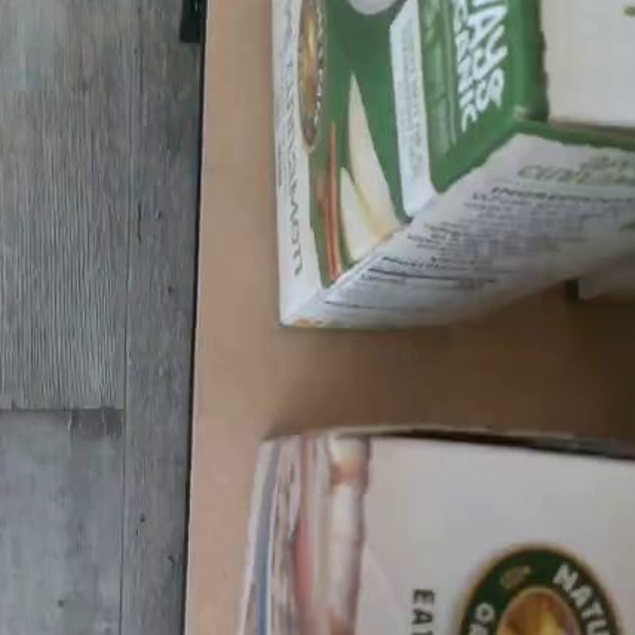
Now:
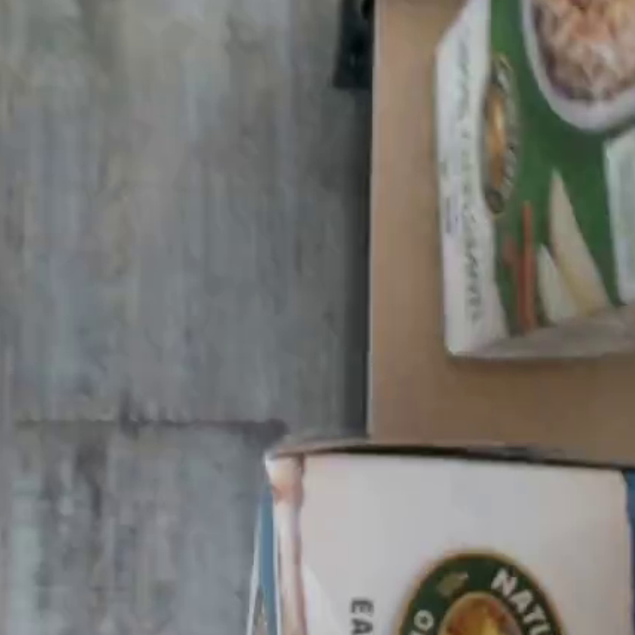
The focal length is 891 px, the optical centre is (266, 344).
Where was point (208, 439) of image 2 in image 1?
[30, 429]
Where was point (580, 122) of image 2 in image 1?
[371, 6]
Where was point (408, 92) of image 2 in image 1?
[243, 32]
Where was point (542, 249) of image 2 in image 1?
[343, 174]
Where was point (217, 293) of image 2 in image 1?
[45, 263]
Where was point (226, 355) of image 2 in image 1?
[53, 333]
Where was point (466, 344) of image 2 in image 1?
[293, 309]
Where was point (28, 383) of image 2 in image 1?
out of view
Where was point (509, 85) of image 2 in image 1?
out of view
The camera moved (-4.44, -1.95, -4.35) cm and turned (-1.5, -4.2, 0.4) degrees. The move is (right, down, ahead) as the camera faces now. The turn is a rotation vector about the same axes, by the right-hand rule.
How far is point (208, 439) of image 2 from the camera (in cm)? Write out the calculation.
Same point in image 1: (30, 429)
Lens distortion: small
Without the rotation = (30, 429) rotated by (1.5, 4.2, -0.4) degrees = (100, 406)
Disparity in x = 100 - 208 = -108 px
Pixels from centre = 100 - 266 = -166 px
Depth = (focal length · move right - pixels from centre · move ahead) / disparity = (891 · (-4.44) - (-166) · (-4.35)) / (-108) = (-3956.04 - 722.1) / (-108) = -4678.14 / (-108) = 43.3 cm
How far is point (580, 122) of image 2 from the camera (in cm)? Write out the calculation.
Same point in image 1: (371, 6)
Lens distortion: small
Without the rotation = (371, 6) rotated by (1.5, 4.2, -0.4) degrees = (437, -26)
Disparity in y = -26 - 122 = -148 px
Pixels from centre = -26 - 344 = -370 px
Depth = (focal length · move down - pixels from centre · move ahead) / disparity = (891 · (-1.95) - (-370) · (-4.35)) / (-148) = (-1737.45 - 1609.5) / (-148) = -3346.95 / (-148) = 22.6 cm
